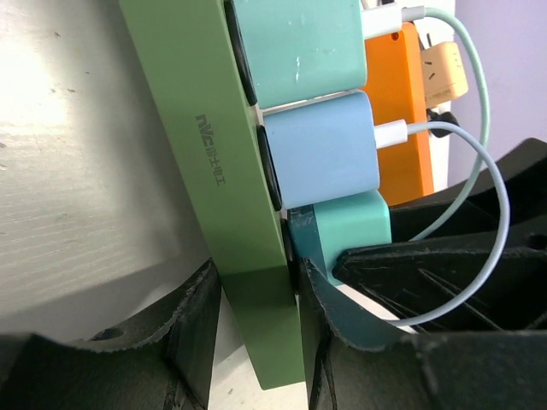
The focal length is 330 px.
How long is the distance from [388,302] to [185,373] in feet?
0.35

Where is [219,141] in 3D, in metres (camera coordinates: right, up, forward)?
(-0.020, 0.022, 0.110)

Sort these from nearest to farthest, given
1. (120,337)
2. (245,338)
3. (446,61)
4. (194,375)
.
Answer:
1. (120,337)
2. (194,375)
3. (245,338)
4. (446,61)

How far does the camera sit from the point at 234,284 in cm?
13.5

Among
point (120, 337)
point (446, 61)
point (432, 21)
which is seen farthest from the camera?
point (432, 21)

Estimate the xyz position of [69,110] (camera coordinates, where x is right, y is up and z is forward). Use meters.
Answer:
(-0.071, 0.033, 0.112)

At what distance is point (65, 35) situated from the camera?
0.357 ft

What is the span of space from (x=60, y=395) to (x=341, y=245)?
0.395ft

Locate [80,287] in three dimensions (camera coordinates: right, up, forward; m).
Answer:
(-0.072, -0.029, 0.120)

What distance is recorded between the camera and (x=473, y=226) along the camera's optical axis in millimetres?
164

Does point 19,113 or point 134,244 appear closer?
point 19,113

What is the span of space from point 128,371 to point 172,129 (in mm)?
77

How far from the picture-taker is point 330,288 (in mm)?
105

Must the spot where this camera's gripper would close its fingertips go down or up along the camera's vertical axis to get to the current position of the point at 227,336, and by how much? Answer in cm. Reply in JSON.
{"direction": "down", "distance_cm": 4.7}

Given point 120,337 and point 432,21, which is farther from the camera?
point 432,21

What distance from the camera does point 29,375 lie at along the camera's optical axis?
0.03m

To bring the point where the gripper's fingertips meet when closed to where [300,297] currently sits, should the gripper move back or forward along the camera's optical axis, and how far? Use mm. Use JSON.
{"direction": "back", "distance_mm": 23}

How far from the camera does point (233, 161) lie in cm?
11.4

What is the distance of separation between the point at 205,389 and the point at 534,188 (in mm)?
168

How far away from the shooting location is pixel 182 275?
0.509 feet

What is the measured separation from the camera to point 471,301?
0.15 meters

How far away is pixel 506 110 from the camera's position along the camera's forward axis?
622 millimetres

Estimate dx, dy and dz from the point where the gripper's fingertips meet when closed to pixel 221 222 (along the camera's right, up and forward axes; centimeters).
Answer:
(-1.3, 1.9, -2.6)

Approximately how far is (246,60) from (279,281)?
0.08m

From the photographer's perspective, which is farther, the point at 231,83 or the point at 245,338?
the point at 245,338

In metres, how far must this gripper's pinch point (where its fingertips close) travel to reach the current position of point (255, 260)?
0.02

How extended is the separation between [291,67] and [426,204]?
0.10 m
